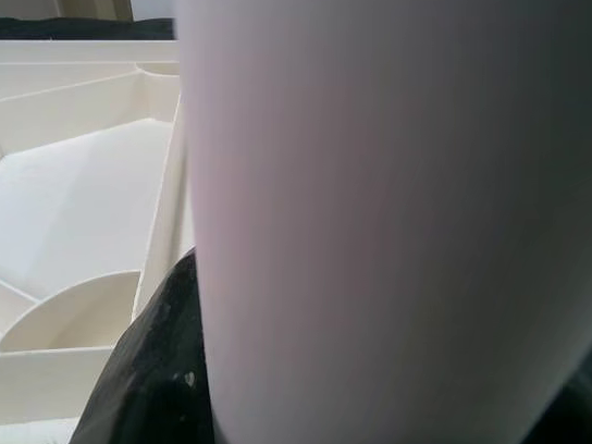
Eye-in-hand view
By my estimate, the spot at pixel <461, 223> is 4.6 centimetres from the camera.
By my estimate, the spot at pixel <477, 206> is 4.5 centimetres from the camera.
By my estimate, the spot at pixel <247, 196> is 5.0 centimetres from the camera.
